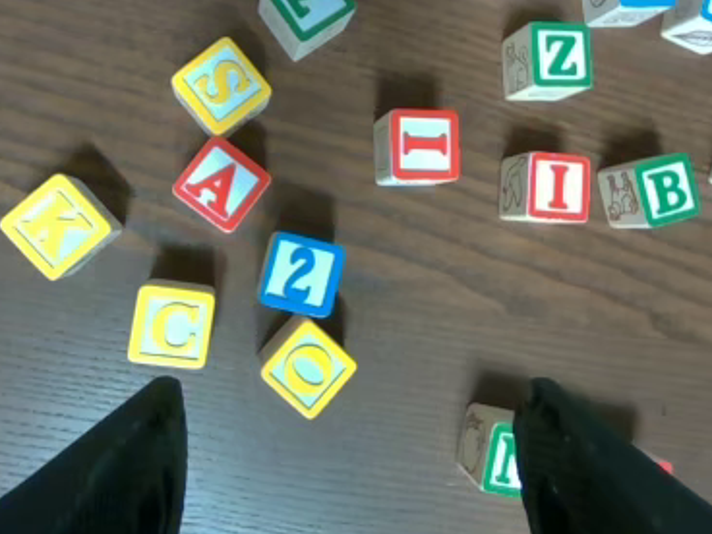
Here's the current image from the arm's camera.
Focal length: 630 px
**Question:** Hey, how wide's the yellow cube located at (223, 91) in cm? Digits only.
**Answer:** 3.1

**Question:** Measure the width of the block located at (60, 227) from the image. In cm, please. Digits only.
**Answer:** 3.3

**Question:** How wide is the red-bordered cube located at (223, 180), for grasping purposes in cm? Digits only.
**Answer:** 3.0

